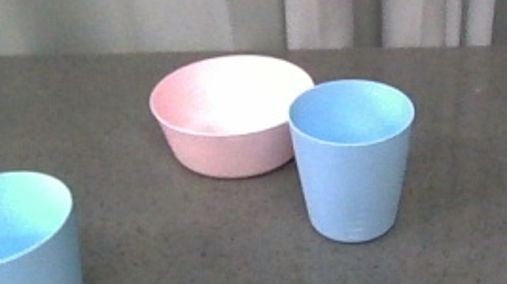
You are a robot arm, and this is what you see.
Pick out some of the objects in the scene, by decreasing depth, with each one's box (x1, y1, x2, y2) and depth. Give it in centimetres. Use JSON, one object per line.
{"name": "pink bowl", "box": [149, 55, 314, 178], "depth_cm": 60.6}
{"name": "light blue cup", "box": [289, 80, 414, 242], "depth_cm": 50.6}

